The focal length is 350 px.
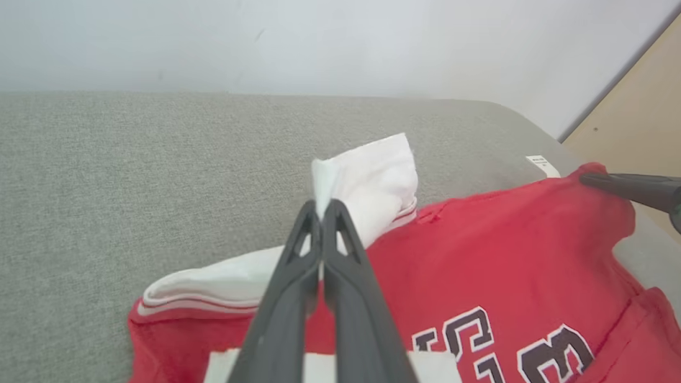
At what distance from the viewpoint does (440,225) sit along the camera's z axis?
28.0 cm

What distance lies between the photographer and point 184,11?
0.399 m

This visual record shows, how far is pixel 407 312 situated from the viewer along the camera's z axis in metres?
0.211

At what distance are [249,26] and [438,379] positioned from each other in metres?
0.452

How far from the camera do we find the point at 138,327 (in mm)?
146

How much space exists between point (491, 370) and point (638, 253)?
33.1cm

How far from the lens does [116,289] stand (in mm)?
156

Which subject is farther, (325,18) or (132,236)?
(325,18)

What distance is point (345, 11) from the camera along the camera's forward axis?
51.2 centimetres

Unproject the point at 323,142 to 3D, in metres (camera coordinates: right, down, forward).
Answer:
(-0.015, -0.046, 0.326)

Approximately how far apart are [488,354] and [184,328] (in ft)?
0.579

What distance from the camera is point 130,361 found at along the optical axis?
5.43 inches

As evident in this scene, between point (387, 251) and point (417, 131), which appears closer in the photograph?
point (387, 251)

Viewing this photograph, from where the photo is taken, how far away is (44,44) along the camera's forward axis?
0.343 m

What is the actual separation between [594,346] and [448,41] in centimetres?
56.5

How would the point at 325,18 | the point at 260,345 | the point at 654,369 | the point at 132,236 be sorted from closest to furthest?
the point at 260,345 → the point at 132,236 → the point at 654,369 → the point at 325,18

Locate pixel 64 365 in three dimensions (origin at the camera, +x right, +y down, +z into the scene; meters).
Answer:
(-0.111, 0.070, 0.127)

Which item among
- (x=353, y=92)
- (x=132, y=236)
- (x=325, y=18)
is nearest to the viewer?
(x=132, y=236)

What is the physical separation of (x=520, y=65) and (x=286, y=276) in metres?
0.921

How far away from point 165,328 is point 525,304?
24.1cm

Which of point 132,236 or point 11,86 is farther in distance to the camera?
point 11,86

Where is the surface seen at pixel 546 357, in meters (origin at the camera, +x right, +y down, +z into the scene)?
(0.135, 0.109, 0.228)

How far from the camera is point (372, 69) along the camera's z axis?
61.4cm
